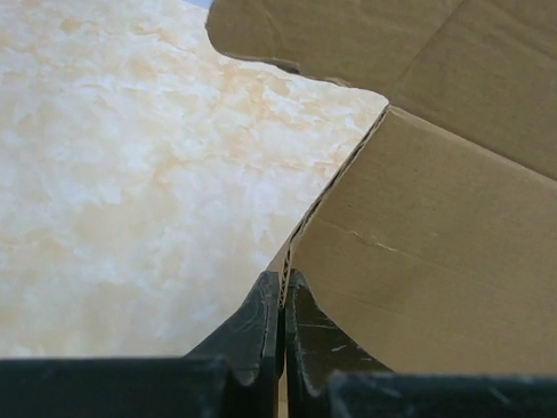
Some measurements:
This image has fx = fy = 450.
Is point (403, 244) less than 40 centimeters from the camera? True or false?
true

Pick the nearer of point (293, 136) and point (330, 338).
point (330, 338)

What's the range from the camera to point (172, 236)? Measure in centimeters. No need to be exact.
34

